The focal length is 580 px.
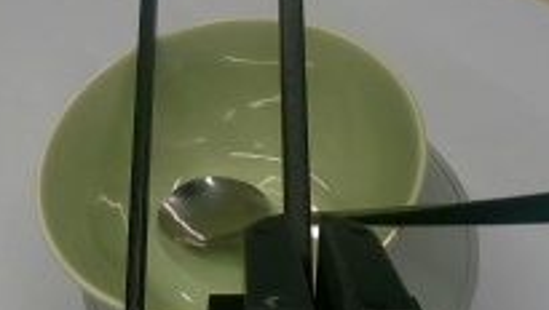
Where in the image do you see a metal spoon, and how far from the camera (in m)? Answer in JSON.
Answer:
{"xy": [207, 209], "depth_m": 0.228}

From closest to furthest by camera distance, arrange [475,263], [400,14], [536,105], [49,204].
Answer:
[49,204], [475,263], [536,105], [400,14]

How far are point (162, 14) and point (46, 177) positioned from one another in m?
0.182

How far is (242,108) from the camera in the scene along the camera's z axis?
23.9 centimetres

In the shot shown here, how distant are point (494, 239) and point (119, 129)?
0.502 feet

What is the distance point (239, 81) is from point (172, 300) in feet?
0.293

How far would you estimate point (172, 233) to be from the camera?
0.223 m

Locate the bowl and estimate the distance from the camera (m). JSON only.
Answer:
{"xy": [81, 167], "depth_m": 0.202}

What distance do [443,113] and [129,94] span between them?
0.478ft

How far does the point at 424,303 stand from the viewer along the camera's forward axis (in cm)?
21.4

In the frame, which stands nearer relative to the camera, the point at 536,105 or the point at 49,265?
the point at 49,265

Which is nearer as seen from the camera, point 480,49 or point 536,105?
point 536,105

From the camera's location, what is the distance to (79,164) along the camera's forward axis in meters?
0.201

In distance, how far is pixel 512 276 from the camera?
0.224 metres

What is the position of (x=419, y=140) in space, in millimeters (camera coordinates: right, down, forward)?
(43, -4, 178)

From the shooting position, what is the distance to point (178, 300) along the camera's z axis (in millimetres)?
211

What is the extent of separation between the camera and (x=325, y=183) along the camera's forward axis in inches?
9.21

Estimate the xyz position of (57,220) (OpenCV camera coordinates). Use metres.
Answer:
(-0.068, 0.021, 0.178)

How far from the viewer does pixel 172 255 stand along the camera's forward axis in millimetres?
224
